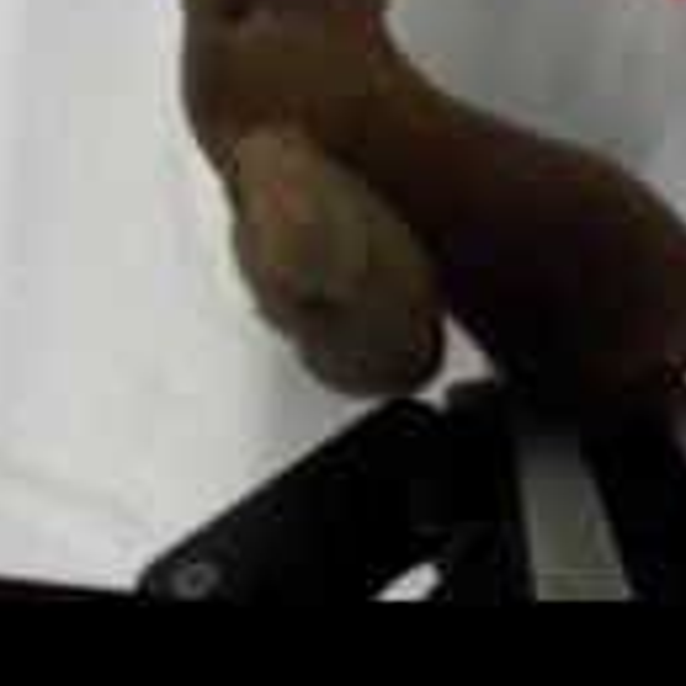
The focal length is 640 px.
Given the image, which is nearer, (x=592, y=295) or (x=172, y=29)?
(x=592, y=295)

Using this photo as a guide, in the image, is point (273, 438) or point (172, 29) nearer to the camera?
point (172, 29)

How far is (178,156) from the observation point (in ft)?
1.014

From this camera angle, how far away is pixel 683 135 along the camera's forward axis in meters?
0.288

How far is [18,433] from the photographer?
357 millimetres

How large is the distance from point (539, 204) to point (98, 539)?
0.334 metres

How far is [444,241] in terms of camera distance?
0.391 ft

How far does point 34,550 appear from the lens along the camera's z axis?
14.86 inches

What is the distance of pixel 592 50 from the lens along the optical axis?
280 millimetres

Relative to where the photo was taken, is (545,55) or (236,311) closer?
(545,55)

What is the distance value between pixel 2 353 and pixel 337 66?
11.39 inches

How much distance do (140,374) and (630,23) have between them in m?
0.295

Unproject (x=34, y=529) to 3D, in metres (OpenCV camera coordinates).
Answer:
(-0.162, 0.097, 0.374)

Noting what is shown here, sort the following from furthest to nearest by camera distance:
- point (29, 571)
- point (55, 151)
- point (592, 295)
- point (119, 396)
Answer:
point (29, 571)
point (119, 396)
point (55, 151)
point (592, 295)

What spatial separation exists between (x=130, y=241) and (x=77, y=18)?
0.342 ft

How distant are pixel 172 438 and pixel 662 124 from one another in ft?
0.961

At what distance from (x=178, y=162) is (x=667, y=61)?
23.8 cm

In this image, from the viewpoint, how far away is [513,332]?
121 millimetres

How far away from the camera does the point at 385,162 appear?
0.387 feet

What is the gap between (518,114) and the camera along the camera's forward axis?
0.291m

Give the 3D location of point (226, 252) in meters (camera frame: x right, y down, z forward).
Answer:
(-0.057, -0.045, 0.322)

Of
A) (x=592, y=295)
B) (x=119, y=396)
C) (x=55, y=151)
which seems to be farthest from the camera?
(x=119, y=396)

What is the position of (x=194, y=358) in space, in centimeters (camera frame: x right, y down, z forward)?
(-7.5, 0.7, 33.9)
